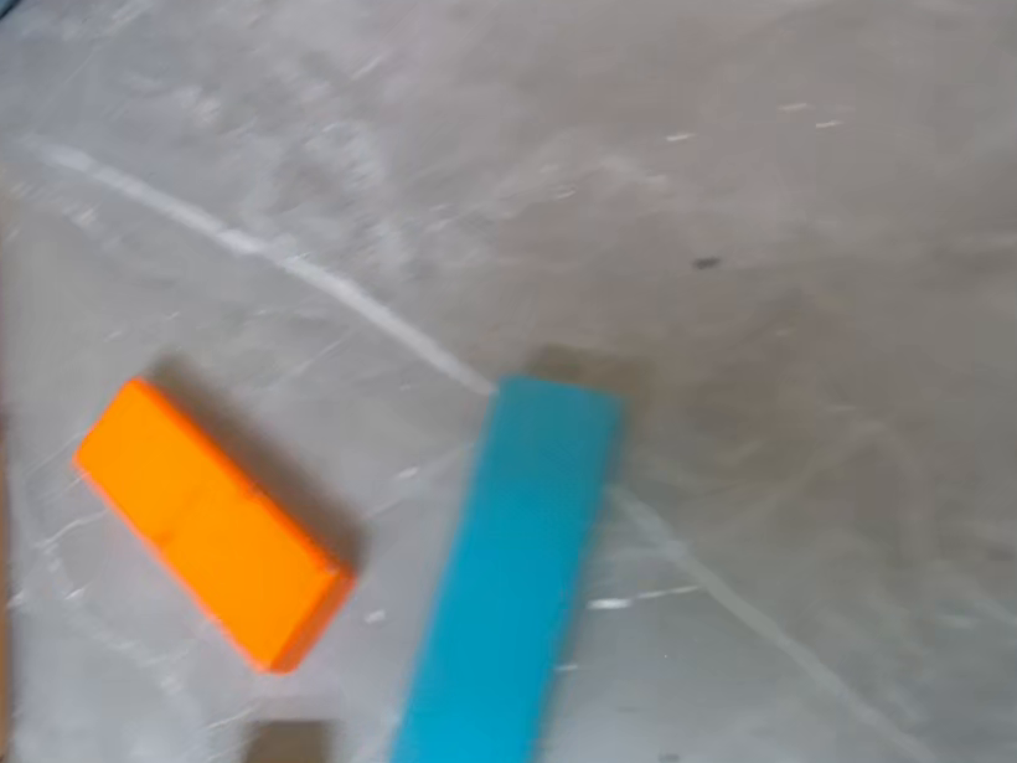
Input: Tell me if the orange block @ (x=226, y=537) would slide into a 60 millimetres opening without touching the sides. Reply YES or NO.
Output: YES.
